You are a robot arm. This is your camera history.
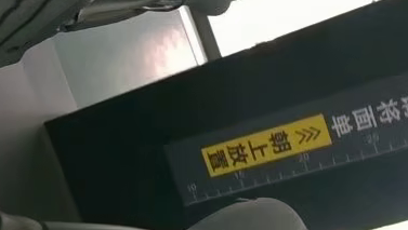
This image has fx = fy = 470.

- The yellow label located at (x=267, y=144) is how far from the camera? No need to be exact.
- 299 millimeters
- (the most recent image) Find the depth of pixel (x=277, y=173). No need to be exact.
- 300 millimeters
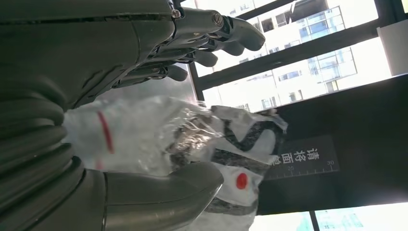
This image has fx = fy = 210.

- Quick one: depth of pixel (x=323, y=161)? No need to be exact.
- 245 millimeters
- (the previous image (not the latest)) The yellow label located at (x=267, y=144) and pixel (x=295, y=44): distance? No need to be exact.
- 66 millimeters
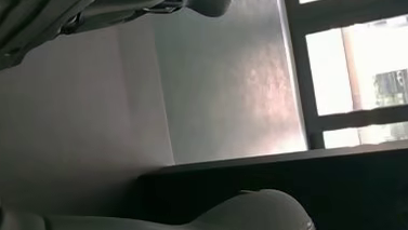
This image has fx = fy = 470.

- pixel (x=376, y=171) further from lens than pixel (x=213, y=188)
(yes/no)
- No
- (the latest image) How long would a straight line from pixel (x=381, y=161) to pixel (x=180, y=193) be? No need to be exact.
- 134 millimeters
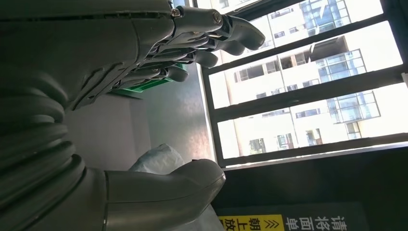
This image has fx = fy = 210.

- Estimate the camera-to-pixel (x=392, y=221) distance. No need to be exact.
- 190 millimeters
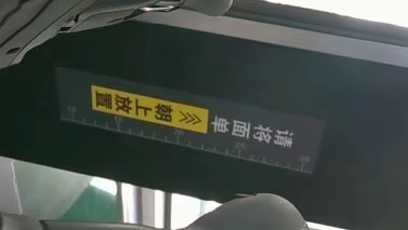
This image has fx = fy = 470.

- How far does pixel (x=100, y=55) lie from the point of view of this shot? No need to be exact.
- 326 millimeters
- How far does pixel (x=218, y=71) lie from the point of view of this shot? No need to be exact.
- 304 millimeters
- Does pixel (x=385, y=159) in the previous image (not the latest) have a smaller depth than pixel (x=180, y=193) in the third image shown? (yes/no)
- Yes
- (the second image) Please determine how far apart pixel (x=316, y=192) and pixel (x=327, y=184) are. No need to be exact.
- 17 millimeters
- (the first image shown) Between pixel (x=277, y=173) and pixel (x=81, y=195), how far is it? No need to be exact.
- 148 millimeters
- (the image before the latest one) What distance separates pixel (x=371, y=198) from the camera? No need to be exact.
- 198 millimeters
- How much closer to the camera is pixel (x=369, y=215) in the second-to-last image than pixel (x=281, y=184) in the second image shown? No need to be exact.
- 66 millimeters
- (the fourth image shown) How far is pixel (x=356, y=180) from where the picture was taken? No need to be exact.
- 204 millimeters
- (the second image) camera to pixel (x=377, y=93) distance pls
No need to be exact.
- 223 millimeters
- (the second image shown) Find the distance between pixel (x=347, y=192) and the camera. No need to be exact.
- 238 millimeters
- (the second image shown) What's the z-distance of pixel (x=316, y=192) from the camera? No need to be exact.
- 250 millimeters
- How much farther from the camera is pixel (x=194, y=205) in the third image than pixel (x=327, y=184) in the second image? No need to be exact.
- 62 millimeters
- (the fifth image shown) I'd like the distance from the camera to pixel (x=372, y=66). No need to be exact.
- 271 millimeters
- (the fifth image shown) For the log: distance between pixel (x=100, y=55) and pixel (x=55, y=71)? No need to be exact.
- 38 millimeters
